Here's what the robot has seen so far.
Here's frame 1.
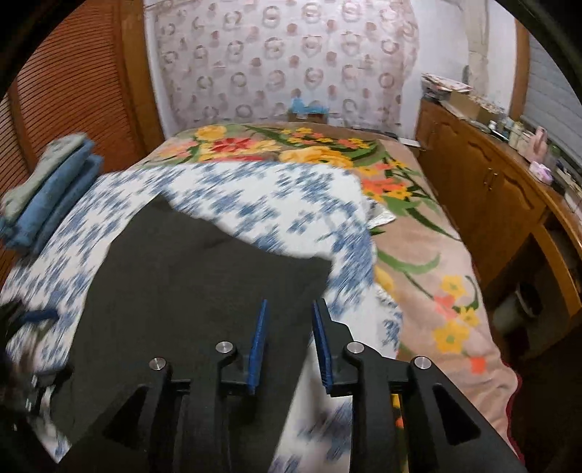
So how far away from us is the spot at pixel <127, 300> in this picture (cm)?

About 16.1 cm

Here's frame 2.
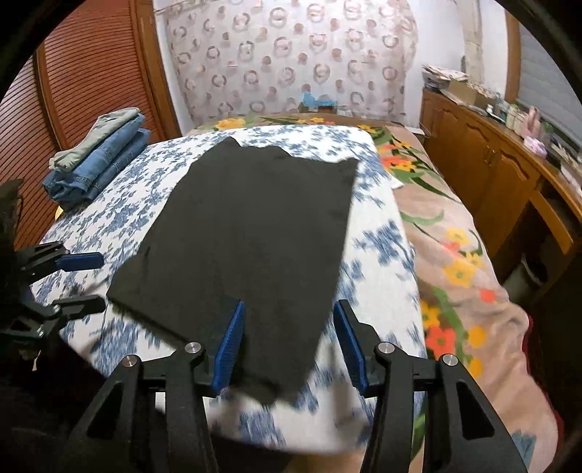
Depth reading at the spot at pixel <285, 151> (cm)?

About 29.2 cm

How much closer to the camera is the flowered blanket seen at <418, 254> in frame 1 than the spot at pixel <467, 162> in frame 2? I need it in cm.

55.2 cm

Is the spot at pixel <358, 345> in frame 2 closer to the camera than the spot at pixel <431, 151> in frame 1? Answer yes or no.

Yes

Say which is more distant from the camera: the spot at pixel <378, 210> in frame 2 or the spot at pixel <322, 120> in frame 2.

The spot at pixel <322, 120> in frame 2

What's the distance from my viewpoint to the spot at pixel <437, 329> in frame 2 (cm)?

About 38.9 cm

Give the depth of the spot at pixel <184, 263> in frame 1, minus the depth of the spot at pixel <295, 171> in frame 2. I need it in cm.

-7.3 cm

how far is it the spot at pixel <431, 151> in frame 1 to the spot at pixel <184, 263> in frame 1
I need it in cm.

About 194.9 cm

